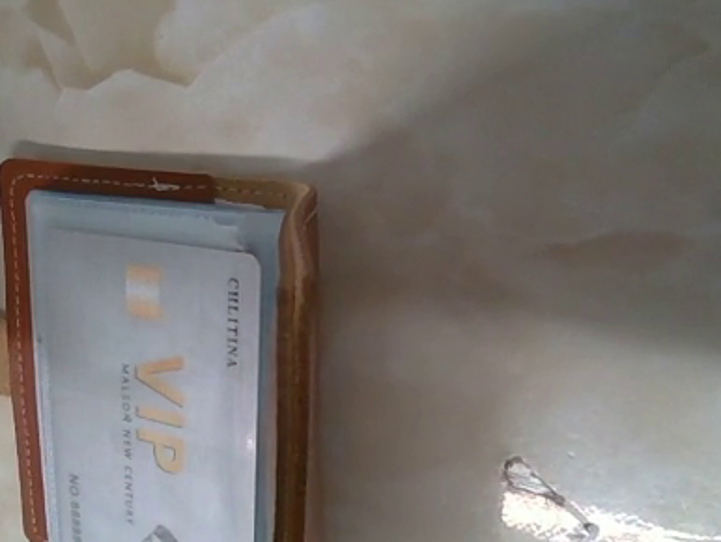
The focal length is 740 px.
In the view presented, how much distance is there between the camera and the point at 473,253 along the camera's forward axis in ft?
0.46

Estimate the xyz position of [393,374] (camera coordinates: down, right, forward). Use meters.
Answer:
(0.021, 0.006, 0.149)

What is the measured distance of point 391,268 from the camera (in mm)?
145

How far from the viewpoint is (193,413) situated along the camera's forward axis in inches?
5.85

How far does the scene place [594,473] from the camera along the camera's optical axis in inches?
5.45

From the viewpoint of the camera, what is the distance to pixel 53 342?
0.536 ft

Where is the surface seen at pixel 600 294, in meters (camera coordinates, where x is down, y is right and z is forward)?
(0.004, 0.042, 0.133)

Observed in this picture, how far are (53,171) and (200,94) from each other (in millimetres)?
43

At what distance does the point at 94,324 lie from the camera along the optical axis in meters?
0.16

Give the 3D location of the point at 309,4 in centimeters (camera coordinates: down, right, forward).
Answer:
(-5.0, -1.0, 14.2)

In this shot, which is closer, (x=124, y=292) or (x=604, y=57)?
(x=604, y=57)

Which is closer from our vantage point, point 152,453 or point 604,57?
point 604,57

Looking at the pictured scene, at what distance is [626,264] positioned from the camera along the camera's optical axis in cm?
13.1

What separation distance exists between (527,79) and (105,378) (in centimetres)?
10.4

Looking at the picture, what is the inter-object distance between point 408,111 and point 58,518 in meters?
0.12

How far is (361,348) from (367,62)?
5.5 cm

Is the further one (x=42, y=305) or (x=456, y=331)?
(x=42, y=305)

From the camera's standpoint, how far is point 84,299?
0.515 feet

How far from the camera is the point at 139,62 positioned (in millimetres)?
157

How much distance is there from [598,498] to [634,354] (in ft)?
0.09

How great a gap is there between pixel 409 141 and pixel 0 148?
10.3 centimetres
